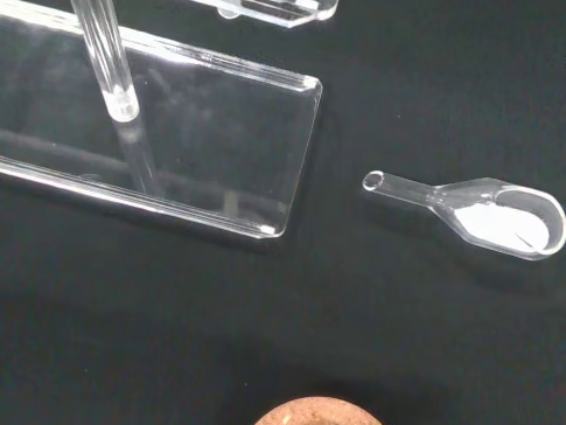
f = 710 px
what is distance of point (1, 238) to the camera ~35.8 cm.
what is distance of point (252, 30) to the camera ~41.1 cm.
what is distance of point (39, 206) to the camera ~36.5 cm.
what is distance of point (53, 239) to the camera ~36.0 cm.
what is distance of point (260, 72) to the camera ~40.1 cm.
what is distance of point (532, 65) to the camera ~41.5 cm.
